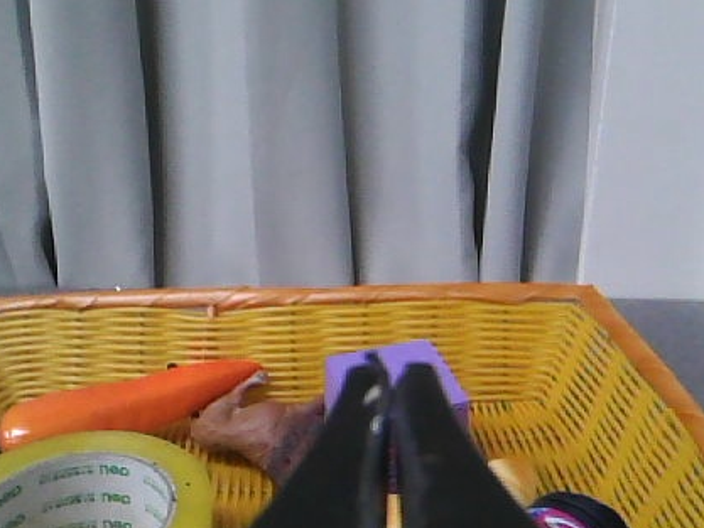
> How far forward along the approach axis does the tape sit relative to the gripper's fingertips? Measure in centimeters.
20.5
> From what the wrist cam shows, up or down to be dead-on the tape?
down
> In which direction and by how much should the end effector translate sideways to align with the tape? Measure in centimeters.
left by 15.0
